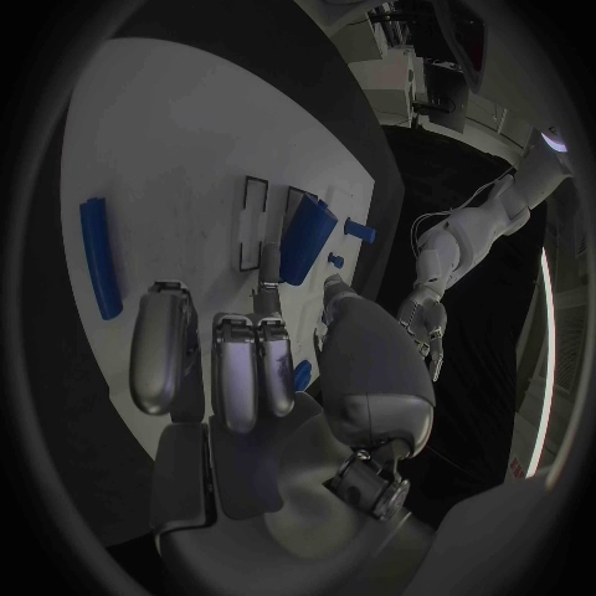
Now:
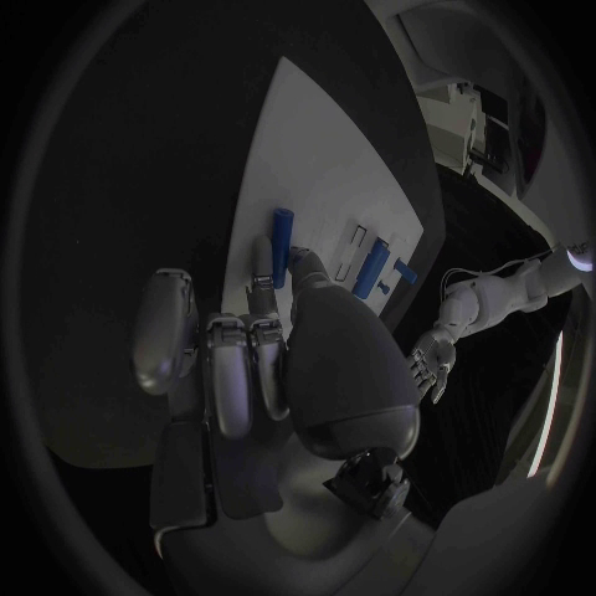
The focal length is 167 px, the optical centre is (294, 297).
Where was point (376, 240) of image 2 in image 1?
[292, 196]
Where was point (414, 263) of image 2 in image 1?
[374, 222]
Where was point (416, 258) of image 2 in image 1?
[376, 215]
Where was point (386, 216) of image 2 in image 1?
[309, 165]
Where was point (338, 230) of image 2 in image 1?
[223, 203]
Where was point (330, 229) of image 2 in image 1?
[207, 206]
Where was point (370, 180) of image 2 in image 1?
[258, 119]
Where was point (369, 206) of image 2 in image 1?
[270, 156]
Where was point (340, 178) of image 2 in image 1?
[198, 130]
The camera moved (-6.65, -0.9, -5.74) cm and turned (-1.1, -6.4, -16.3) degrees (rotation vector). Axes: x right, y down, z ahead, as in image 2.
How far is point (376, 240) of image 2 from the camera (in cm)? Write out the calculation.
Match in image 1: (292, 196)
Lens distortion: too large to triangulate
Depth by eye ≈ 17.8 cm
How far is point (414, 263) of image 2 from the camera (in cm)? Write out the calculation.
Match in image 1: (374, 222)
Lens distortion: too large to triangulate
Depth by eye ≈ 38.8 cm
